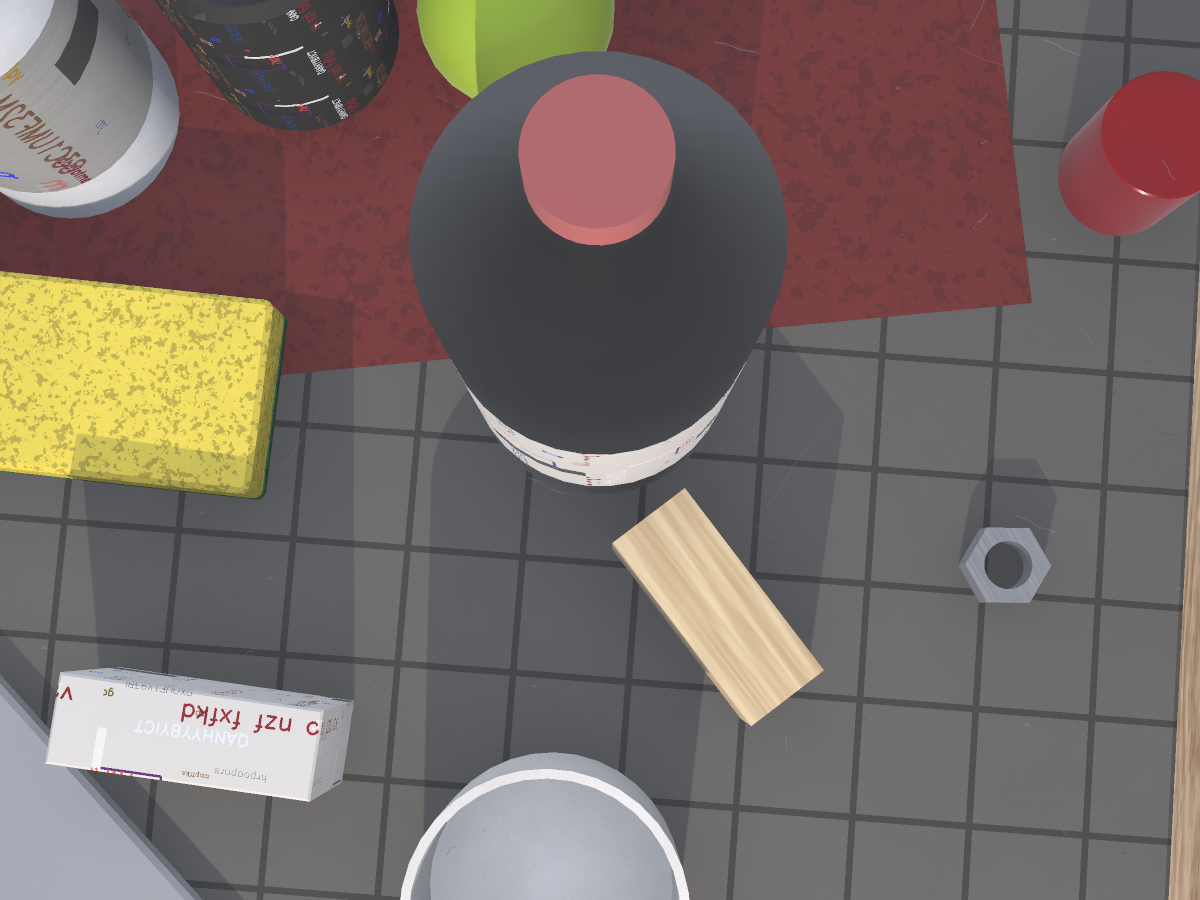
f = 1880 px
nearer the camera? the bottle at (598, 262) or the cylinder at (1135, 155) the bottle
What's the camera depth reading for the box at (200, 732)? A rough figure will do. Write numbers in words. twenty-three inches
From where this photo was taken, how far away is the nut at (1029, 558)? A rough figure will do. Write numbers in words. twenty-six inches
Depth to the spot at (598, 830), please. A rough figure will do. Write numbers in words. twenty-six inches
